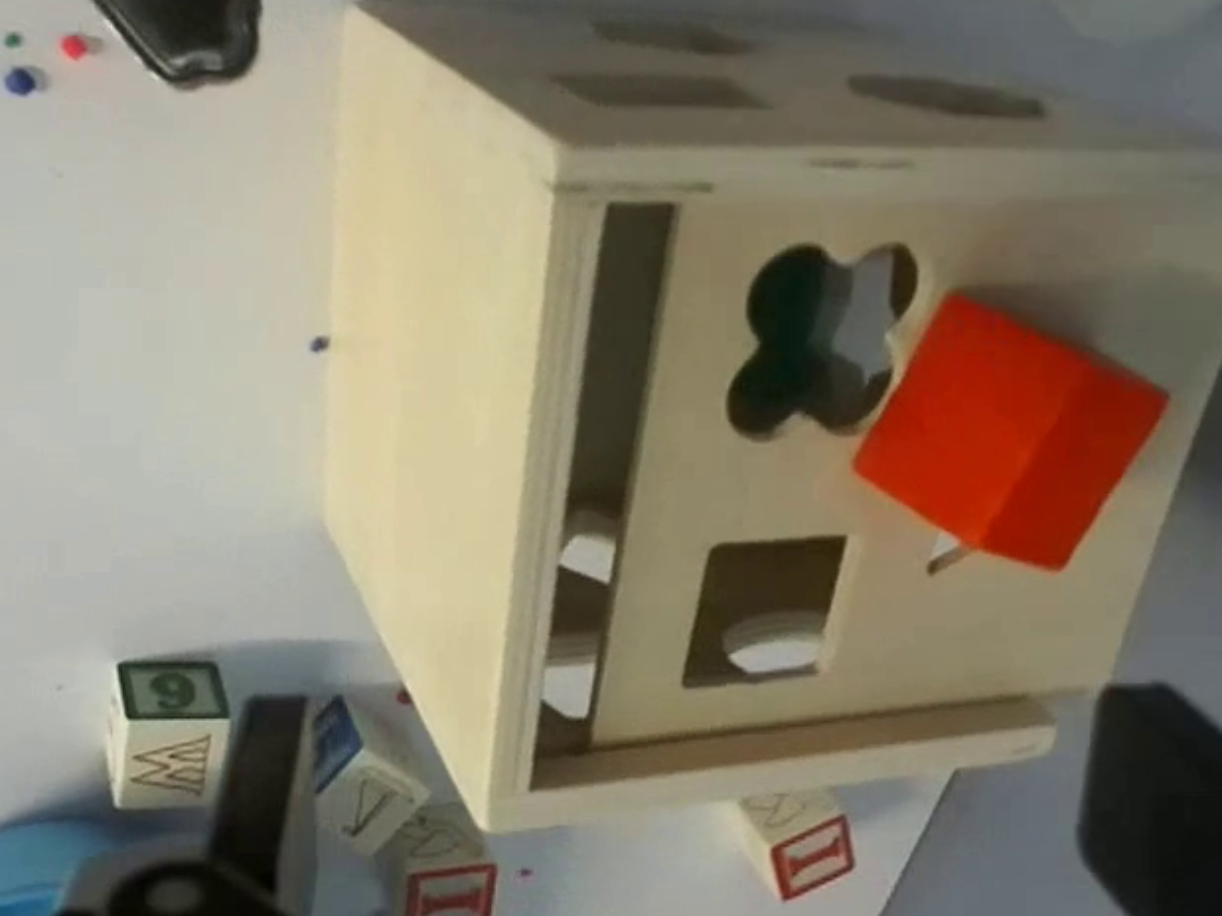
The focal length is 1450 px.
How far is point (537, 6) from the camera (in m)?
0.355
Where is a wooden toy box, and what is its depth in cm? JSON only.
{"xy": [427, 342], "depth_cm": 30.5}
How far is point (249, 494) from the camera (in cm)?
39.9
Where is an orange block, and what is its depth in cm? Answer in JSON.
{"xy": [1007, 431], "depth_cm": 26.3}
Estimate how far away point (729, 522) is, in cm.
28.6
